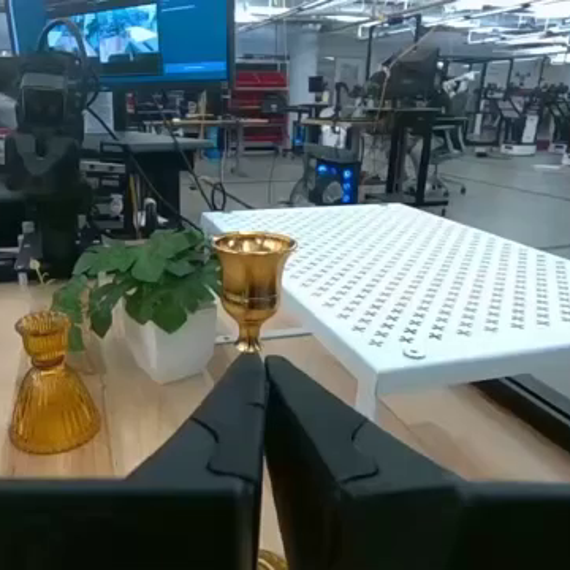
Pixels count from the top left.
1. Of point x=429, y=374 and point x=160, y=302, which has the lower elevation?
point x=160, y=302
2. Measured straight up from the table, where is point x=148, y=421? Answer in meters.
0.000
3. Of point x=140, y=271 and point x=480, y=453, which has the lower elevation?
point x=480, y=453
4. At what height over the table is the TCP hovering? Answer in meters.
0.186
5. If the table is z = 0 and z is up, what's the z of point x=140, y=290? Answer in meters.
0.098
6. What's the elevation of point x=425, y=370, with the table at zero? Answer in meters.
0.133
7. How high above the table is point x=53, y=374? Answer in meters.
0.048
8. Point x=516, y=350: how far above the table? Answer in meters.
0.135
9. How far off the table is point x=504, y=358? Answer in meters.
0.133
